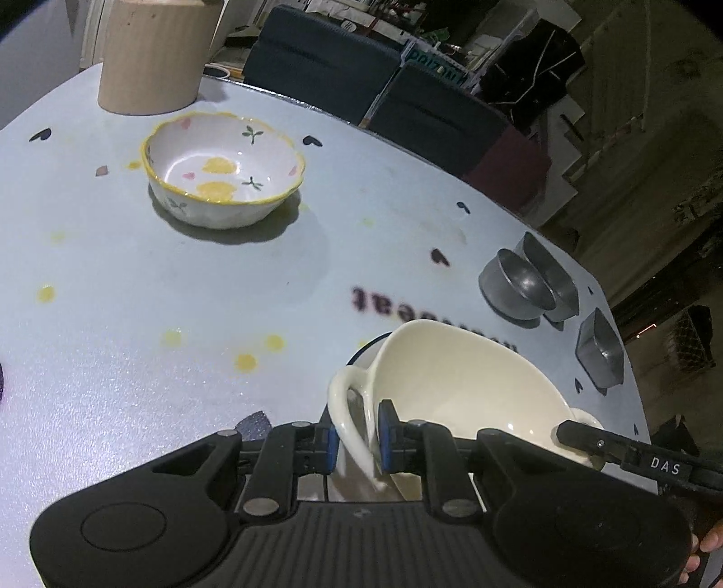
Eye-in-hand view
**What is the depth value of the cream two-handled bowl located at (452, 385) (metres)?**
Roughly 0.214m from the viewpoint.

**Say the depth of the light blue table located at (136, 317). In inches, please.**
7.6in, roughly.

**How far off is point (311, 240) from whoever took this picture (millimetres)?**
304mm or so.

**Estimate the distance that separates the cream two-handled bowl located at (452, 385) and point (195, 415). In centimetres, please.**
Around 16.4cm.

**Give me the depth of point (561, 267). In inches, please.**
It's roughly 19.1in from the lens.

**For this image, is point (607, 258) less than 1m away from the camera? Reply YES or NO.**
NO

